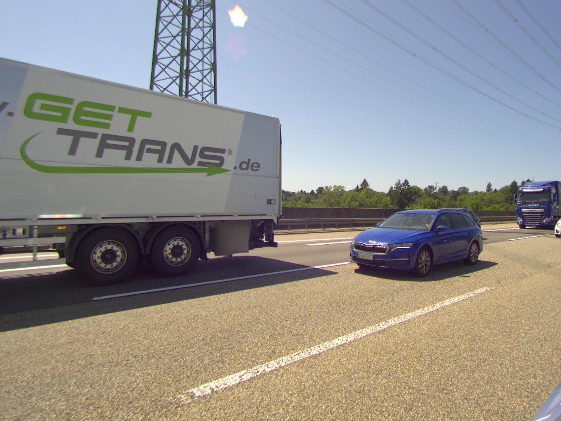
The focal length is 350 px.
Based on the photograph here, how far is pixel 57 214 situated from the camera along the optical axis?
6.24 m

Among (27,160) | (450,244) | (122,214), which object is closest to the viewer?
(27,160)

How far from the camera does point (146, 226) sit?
24.6 feet

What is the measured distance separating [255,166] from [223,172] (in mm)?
897

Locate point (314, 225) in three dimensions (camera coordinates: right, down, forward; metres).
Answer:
(2.16, 0.89, 22.11)

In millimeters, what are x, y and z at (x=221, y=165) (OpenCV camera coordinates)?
(-1322, -980, 7899)

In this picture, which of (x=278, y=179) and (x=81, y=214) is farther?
(x=278, y=179)

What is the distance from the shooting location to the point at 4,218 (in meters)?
5.56

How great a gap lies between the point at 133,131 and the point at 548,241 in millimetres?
17763

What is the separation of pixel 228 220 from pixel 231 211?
2.53ft

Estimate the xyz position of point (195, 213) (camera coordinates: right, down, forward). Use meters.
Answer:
(-1.81, 0.05, 7.53)

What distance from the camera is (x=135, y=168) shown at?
6.76 meters

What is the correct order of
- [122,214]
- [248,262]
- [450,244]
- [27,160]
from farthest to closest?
[248,262], [450,244], [122,214], [27,160]

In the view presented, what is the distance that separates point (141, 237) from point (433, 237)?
6365 mm

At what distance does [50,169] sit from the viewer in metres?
5.92

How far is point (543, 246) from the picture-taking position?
13.5 metres

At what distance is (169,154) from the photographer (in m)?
7.16

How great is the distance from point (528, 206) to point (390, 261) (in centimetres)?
2734

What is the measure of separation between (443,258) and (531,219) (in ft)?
84.7

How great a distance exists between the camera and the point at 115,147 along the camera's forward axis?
6.53 metres

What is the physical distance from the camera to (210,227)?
828 centimetres

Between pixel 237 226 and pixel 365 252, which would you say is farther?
pixel 237 226

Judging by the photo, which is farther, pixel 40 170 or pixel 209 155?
pixel 209 155
